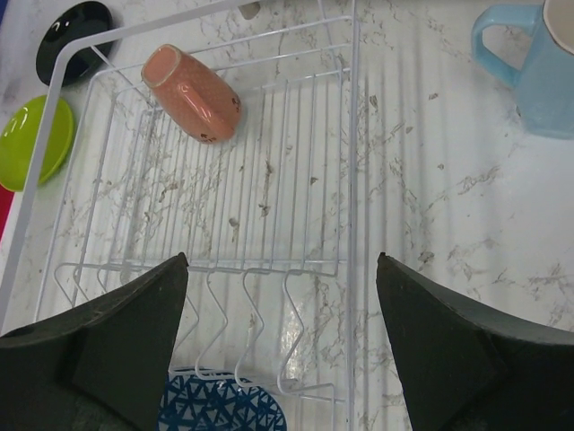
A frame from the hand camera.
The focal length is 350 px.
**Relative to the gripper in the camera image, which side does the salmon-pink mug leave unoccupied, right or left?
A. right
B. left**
A. right

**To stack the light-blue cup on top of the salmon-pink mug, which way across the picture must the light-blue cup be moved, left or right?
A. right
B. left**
B. left

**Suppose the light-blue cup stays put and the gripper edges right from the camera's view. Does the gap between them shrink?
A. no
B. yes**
B. yes

